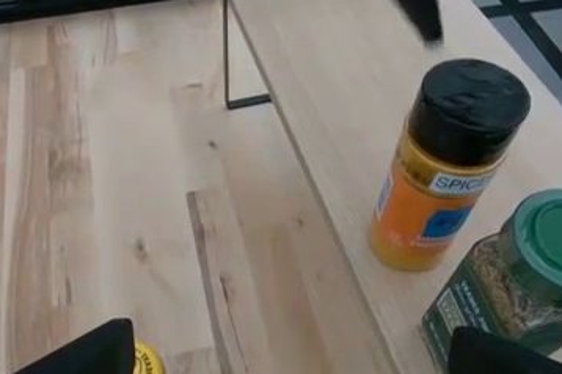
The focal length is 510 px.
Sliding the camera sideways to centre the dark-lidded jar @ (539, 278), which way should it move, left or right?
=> right
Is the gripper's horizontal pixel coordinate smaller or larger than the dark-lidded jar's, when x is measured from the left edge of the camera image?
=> smaller
